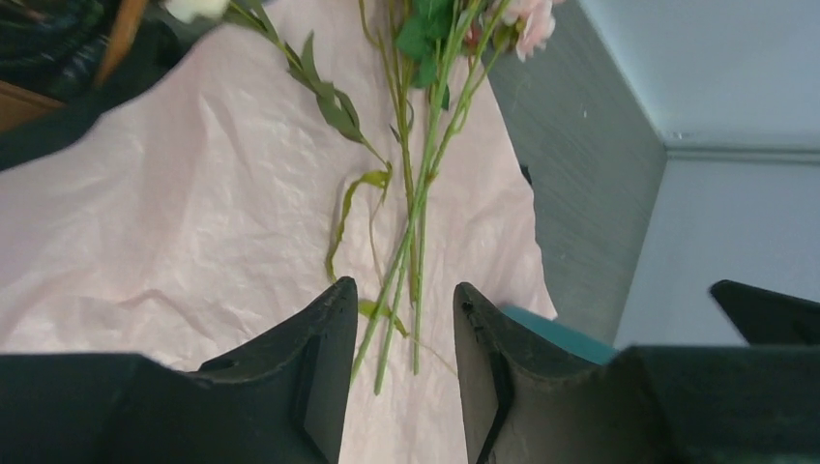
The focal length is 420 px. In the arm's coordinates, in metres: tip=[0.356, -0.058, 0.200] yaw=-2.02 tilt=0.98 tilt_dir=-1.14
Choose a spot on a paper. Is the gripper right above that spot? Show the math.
Paper: pixel (166, 222)
Spot straight below the gripper: (221, 227)
Error right in the picture: about -0.033 m
Error up in the picture: about 0.007 m
Picture right, in the arm's axes = (cos(yaw), sin(yaw)) = (cos(-2.02), sin(-2.02)) = (-0.434, -0.901)
Picture up, in the arm's axes = (-sin(yaw), cos(yaw)) = (0.901, -0.434)
Move = error right * picture right + error up * picture up = -0.033 * (-0.434, -0.901) + 0.007 * (0.901, -0.434) = (0.021, 0.027) m
Target = tip + move = (0.356, -0.058) + (0.021, 0.027) = (0.377, -0.031) m
Length of the move = sqrt(0.021^2 + 0.027^2) = 0.034 m
Lined up (within 0.02 m)? 0.034 >= 0.02, so no
